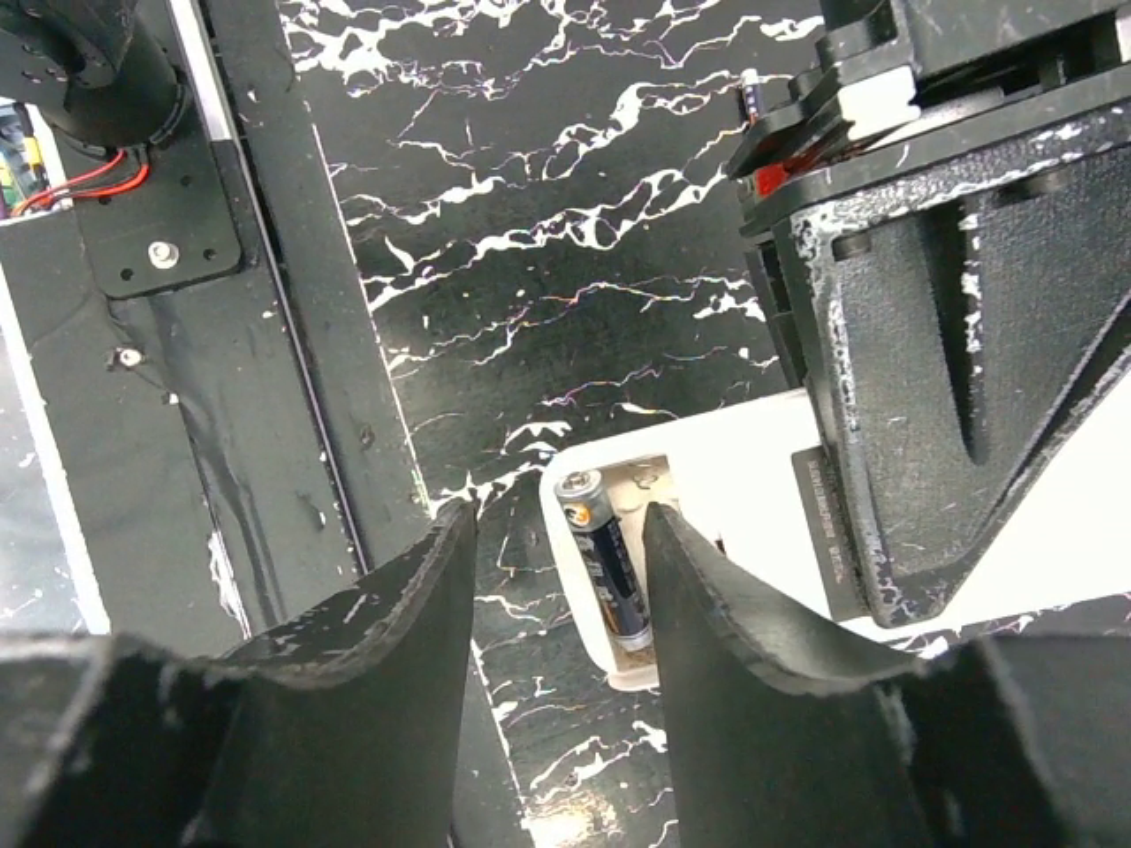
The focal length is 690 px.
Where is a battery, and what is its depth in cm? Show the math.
Position in the image: (594, 525)
Edges: (573, 473), (642, 649)
Apparent span = sqrt((642 - 573)**2 + (649 - 473)**2) = 189 px
Actual span ~ 4.1 cm
Distance = focal length * actual span / apparent span = 690 * 4.1 / 189 = 15.0 cm
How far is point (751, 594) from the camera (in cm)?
9.4
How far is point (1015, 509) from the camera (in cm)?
12.3
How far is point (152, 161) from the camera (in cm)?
35.2
